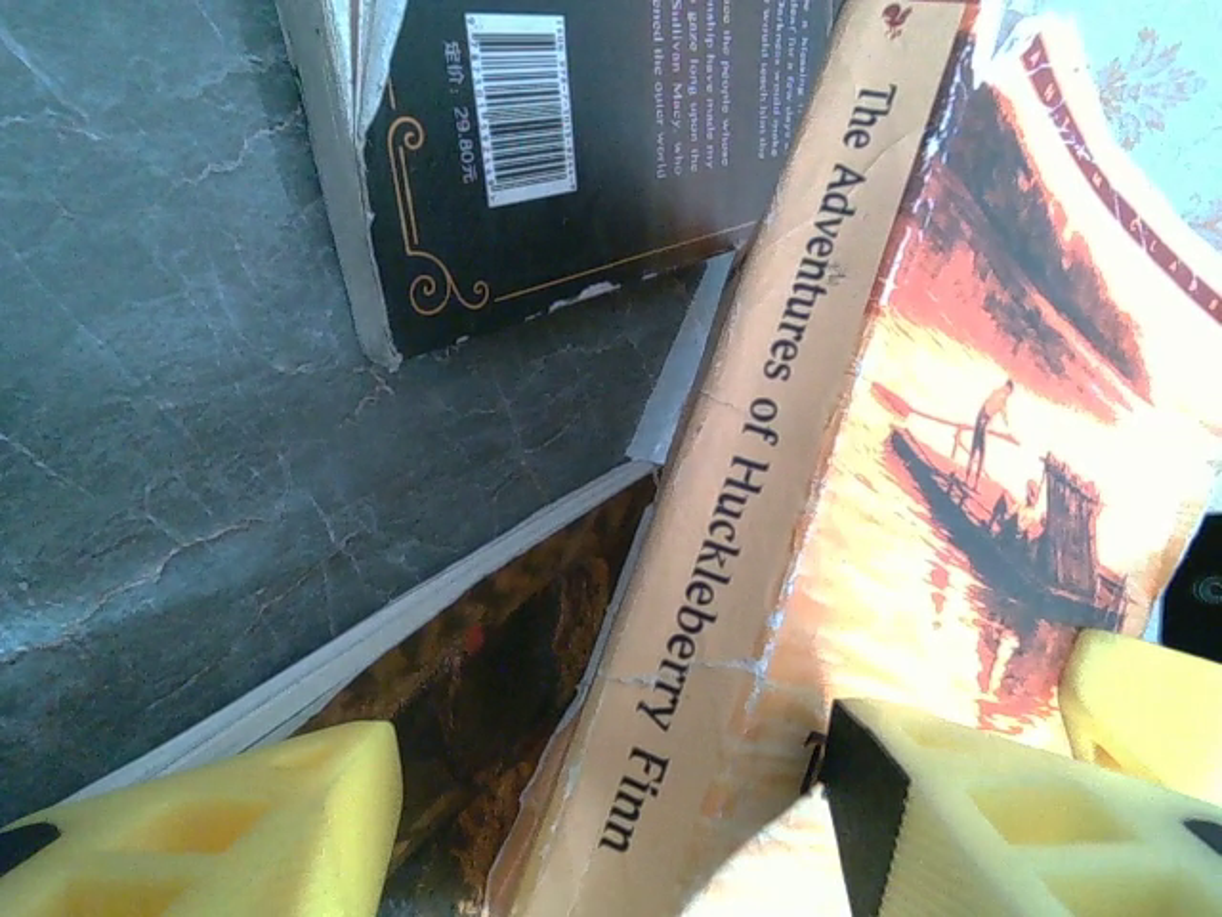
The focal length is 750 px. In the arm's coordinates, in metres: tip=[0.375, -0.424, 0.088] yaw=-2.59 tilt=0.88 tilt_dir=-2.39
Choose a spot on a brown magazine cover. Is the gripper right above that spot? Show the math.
Brown magazine cover: at (951, 444)
Spot straight below the gripper: (611, 738)
Error right in the picture ≈ 0.047 m
Error up in the picture ≈ 0.031 m
Picture right, in the arm's axes = (cos(yaw), sin(yaw)) = (cos(-2.59), sin(-2.59)) = (-0.852, -0.524)
Picture up, in the arm's axes = (-sin(yaw), cos(yaw)) = (0.524, -0.852)
Move = error right * picture right + error up * picture up = 0.047 * (-0.852, -0.524) + 0.031 * (0.524, -0.852) = (-0.024, -0.051) m
Target = tip + move = (0.375, -0.424) + (-0.024, -0.051) = (0.351, -0.475) m
Length of the move = sqrt((-0.024)^2 + (-0.051)^2) = 0.056 m
Lined up (within 0.02 m)? 0.056 >= 0.02, so no
